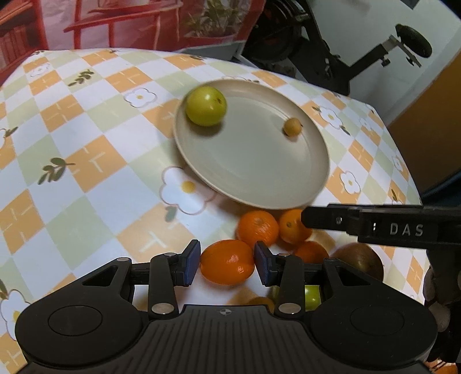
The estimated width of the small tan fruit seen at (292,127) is 1.0 inches.
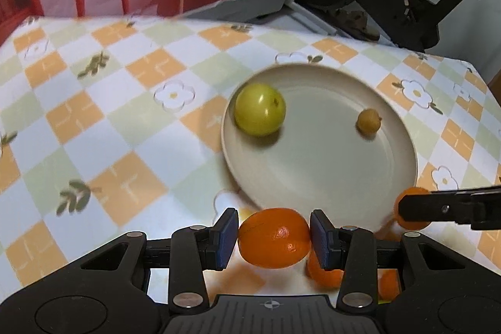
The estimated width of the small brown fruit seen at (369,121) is 1.1 inches.
